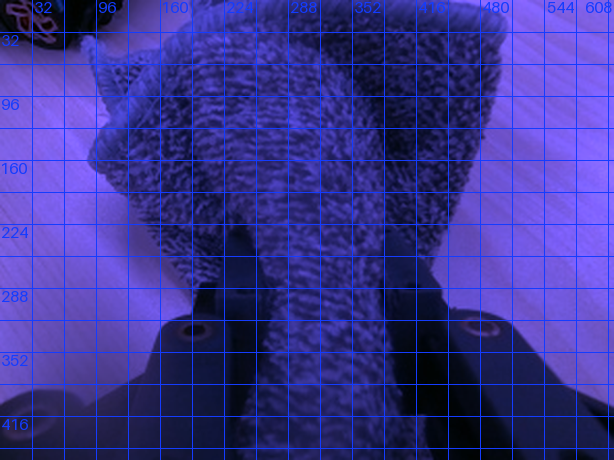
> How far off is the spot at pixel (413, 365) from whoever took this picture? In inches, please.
3.1 in
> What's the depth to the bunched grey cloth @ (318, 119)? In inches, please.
3.4 in
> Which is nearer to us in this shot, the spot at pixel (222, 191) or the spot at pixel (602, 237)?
The spot at pixel (222, 191)
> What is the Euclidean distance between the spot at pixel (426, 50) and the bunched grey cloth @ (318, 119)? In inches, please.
0.9 in
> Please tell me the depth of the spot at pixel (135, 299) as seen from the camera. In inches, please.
4.5 in
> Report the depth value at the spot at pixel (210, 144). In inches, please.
3.4 in
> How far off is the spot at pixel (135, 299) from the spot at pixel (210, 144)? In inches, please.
2.0 in
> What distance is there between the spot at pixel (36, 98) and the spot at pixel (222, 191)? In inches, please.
3.6 in
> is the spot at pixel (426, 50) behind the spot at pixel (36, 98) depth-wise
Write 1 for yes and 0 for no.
0
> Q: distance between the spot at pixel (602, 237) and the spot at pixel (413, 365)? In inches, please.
3.6 in
